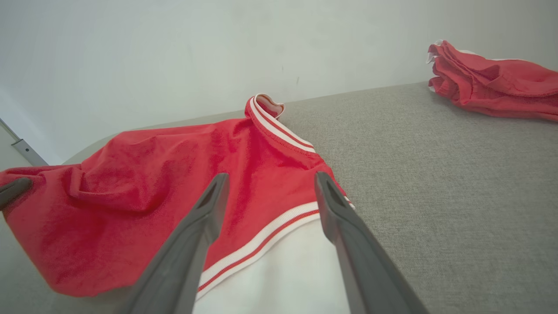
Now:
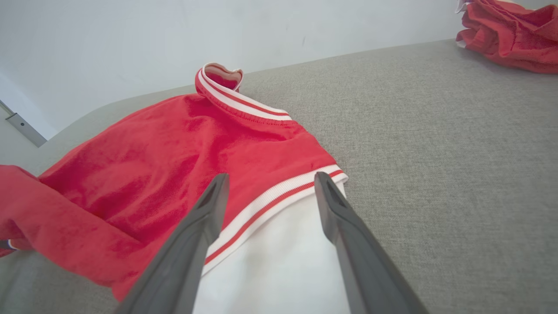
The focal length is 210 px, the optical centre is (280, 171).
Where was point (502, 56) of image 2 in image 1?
[463, 104]
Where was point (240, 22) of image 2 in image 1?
[241, 63]
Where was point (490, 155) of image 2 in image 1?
[449, 190]
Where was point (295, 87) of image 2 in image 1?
[290, 126]
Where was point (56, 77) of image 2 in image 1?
[66, 107]
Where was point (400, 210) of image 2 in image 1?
[375, 237]
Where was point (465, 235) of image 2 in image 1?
[426, 258]
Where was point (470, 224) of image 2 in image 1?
[430, 249]
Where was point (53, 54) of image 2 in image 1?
[65, 85]
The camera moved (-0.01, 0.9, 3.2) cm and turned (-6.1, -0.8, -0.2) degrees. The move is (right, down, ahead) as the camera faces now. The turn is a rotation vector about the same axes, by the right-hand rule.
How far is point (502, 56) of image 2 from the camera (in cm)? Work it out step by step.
Match in image 1: (463, 104)
Lens distortion: too large to triangulate
Depth ≈ 18.2 cm
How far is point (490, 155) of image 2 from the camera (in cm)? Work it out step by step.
Match in image 1: (449, 190)
Lens distortion: too large to triangulate
Depth ≈ 13.5 cm
